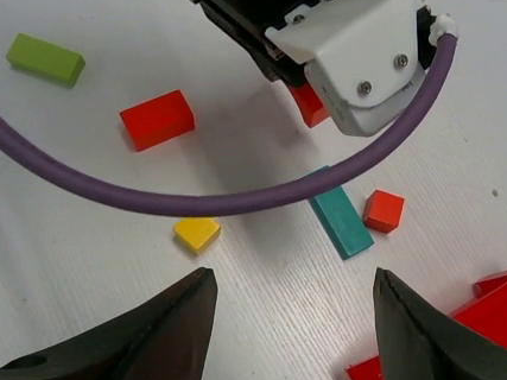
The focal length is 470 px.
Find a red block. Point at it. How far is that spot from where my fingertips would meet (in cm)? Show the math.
Where the fingertips would meet: at (294, 281), depth ≈ 14.9 cm
Red block: at (164, 118), depth ≈ 35.5 cm
Forward = object depth - fingertip depth = 35.5 - 14.9 = 20.6 cm
Right of the fingertips ≈ -10.8 cm
Down from the fingertips ≈ -10.2 cm
Distance = sqrt(forward^2 + right^2 + down^2) = sqrt(20.6^2 + (-10.8)^2 + (-10.2)^2) = 25.4 cm
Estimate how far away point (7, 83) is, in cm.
36.3
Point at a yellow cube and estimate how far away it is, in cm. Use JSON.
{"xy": [196, 233], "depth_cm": 33.7}
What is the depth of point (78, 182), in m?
0.149
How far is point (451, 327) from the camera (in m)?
0.098
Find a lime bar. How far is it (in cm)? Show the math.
Location: (32, 55)
Edge pixels: (40, 75), (50, 44)
Size in the image = sqrt((50 - 40)^2 + (75 - 44)^2) = 33 px
True size ≈ 2.6 cm
Distance = focal length * true size / size in the image = 470 * 2.6 / 33 = 37.0 cm
